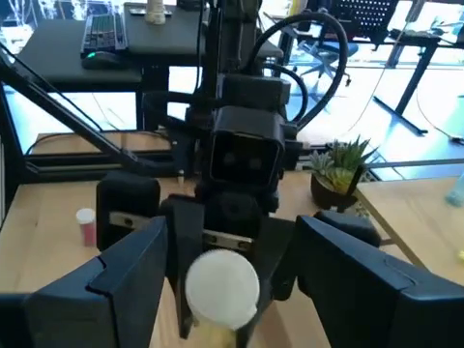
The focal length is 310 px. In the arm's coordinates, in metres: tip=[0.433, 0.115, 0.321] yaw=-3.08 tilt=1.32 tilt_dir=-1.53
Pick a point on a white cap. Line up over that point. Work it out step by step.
White cap: at (222, 285)
Spot straight below the gripper: (232, 248)
Error right in the picture ~ -0.004 m
Error up in the picture ~ -0.013 m
Picture right, in the arm's axes = (cos(yaw), sin(yaw)) = (cos(-3.08), sin(-3.08)) = (-0.998, -0.062)
Picture up, in the arm's axes = (-sin(yaw), cos(yaw)) = (0.062, -0.998)
Move = error right * picture right + error up * picture up = -0.004 * (-0.998, -0.062) + (-0.013) * (0.062, -0.998) = (0.003, 0.013) m
Target = tip + move = (0.433, 0.115) + (0.003, 0.013) = (0.436, 0.128) m
Distance to move = sqrt(0.003**2 + 0.013**2) = 0.013 m
Lined up before the move (within 0.02 m)? 0.013 < 0.02, so yes
